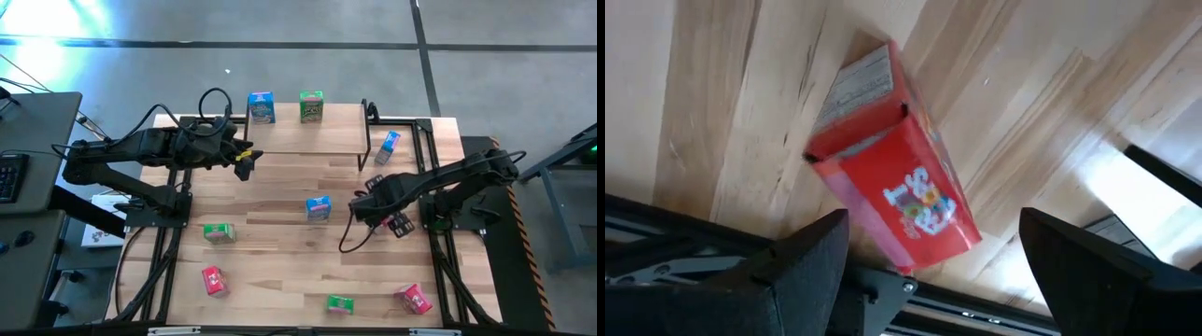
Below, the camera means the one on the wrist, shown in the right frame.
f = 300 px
With respect to the gripper tips, the lateral displacement of the red cereal box @ column 894, row 195 is 0.6 inches left.
In the eye-in-hand camera, the up/down gap between the gripper's aim and the red cereal box @ column 894, row 195 is 0.4 inches up.
